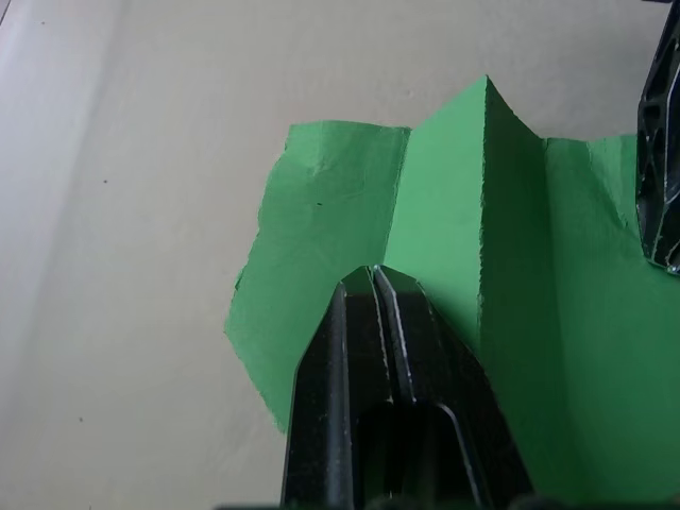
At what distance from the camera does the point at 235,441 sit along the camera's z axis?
0.098m

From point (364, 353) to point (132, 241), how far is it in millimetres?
95

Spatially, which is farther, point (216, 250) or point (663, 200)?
point (216, 250)

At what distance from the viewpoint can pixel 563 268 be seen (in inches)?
4.09

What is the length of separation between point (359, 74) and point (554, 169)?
0.075m

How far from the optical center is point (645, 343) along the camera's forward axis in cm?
9.4

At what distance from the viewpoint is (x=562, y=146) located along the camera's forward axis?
11.8cm

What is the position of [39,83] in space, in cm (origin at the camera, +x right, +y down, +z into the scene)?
(-12.1, -6.9, 16.6)

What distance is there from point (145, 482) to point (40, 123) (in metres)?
0.136

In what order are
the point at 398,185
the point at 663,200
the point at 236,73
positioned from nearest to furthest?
the point at 663,200
the point at 398,185
the point at 236,73

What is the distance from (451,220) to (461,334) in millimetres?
30

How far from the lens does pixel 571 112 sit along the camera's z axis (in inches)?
5.16

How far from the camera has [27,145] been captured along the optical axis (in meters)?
0.151

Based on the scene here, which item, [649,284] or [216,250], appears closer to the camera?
[649,284]

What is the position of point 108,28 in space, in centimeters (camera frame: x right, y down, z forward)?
(-9.9, -9.7, 17.8)

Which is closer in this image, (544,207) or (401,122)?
(544,207)

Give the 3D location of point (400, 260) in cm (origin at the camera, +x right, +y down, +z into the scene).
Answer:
(1.5, 0.2, 10.3)

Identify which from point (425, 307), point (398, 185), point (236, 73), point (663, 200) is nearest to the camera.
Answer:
point (425, 307)

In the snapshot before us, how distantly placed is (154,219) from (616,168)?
0.443ft

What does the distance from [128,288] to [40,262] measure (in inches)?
1.29

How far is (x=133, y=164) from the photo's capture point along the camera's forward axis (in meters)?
0.142

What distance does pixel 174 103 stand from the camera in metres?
0.153

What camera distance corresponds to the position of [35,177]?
0.470 ft
